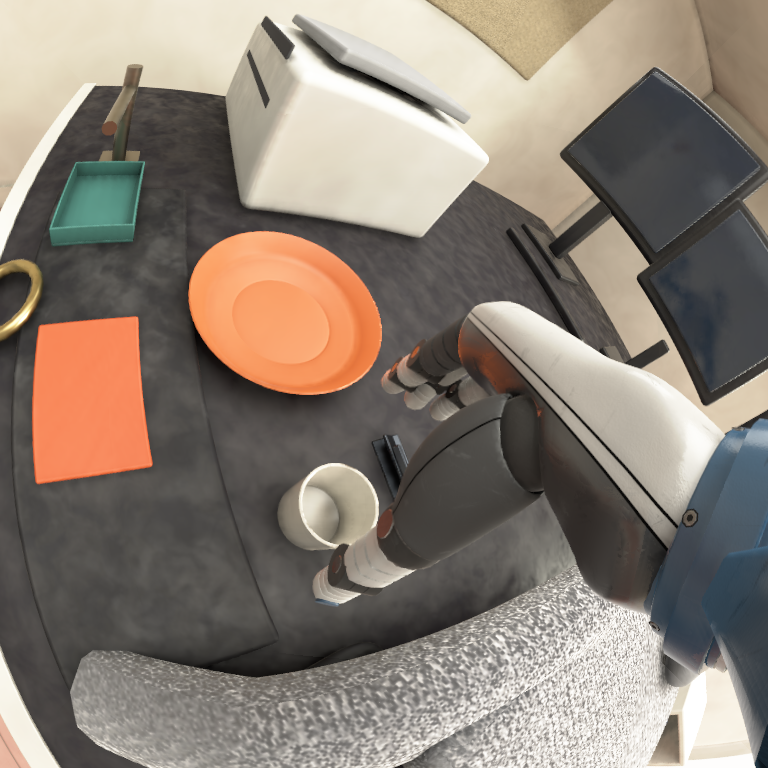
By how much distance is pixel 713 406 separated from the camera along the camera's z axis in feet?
6.664

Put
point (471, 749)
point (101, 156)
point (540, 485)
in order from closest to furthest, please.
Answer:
point (540, 485), point (471, 749), point (101, 156)

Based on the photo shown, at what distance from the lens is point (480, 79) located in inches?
53.42

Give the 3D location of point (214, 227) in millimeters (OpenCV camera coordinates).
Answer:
(-282, -260, 498)

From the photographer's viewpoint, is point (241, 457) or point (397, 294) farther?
point (397, 294)

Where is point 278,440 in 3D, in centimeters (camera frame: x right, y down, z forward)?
(-12.7, 6.8, 40.6)

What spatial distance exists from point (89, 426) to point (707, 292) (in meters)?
1.722

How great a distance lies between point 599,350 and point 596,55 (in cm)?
194.0

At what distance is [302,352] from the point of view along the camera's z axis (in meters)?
0.476

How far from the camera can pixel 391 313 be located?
63.0 cm

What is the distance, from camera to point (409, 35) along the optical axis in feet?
3.422

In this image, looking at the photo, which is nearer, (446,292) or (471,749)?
(471,749)

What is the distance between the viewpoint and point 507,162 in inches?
80.53

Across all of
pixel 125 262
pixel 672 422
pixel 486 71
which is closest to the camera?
pixel 672 422

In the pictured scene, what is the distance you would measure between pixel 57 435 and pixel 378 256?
63.8cm

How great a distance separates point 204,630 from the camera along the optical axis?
0.804ft

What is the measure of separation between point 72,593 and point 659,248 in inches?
71.48

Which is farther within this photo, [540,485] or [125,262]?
[125,262]

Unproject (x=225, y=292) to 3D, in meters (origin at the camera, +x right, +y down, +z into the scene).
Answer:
(-0.220, -0.127, 0.443)

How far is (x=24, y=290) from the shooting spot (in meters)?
0.274

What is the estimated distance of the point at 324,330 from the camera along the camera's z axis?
516 mm

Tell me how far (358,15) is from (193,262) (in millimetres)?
1462

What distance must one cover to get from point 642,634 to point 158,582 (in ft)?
2.226
